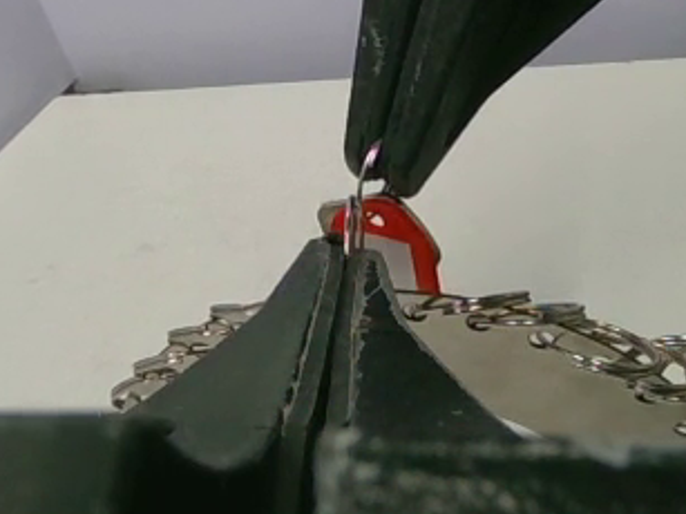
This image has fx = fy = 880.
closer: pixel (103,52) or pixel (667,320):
Pixel (667,320)
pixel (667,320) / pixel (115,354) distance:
13.6 inches
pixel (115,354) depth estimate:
23.3 inches
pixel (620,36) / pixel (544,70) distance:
3.2 inches
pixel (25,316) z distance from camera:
25.7 inches
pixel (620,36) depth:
29.1 inches
